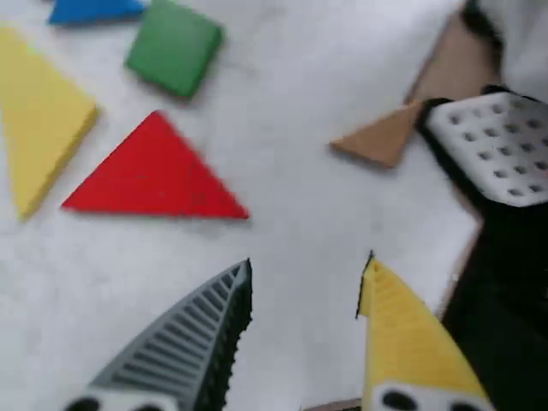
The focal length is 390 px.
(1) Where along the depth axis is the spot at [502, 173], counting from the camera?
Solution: 16.9 cm.
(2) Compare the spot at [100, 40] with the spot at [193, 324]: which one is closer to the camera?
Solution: The spot at [193, 324].
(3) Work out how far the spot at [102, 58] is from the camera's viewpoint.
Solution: 17.7 cm.
